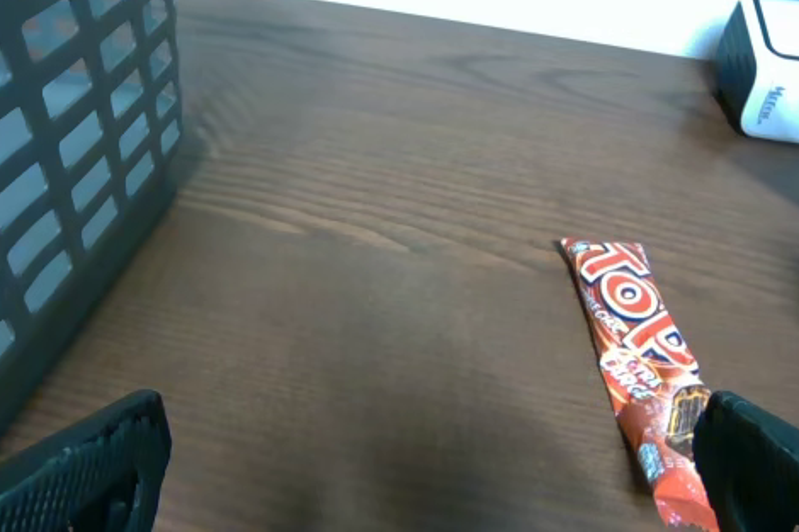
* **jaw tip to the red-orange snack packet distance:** 187 millimeters
